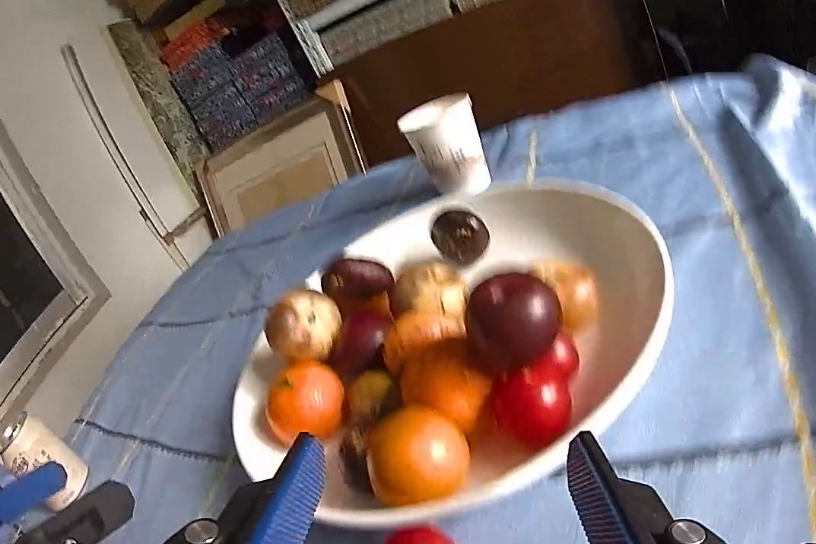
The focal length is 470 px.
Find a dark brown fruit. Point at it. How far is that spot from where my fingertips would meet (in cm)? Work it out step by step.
Where the fingertips would meet: at (451, 450), depth ≈ 12.9 cm
Dark brown fruit: at (514, 315), depth ≈ 16.6 cm
Forward = object depth - fingertip depth = 16.6 - 12.9 = 3.7 cm
Right of the fingertips ≈ 2.3 cm
Down from the fingertips ≈ -3.9 cm
Total distance = √(forward² + right² + down²) = √(3.7² + 2.3² + (-3.9)²) = 5.8 cm
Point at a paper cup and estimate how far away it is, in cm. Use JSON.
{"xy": [442, 133], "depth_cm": 39.9}
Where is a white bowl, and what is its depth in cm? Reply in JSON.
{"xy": [552, 219], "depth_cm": 29.8}
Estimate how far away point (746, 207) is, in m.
0.26
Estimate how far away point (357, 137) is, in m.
1.27
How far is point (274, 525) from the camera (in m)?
0.08
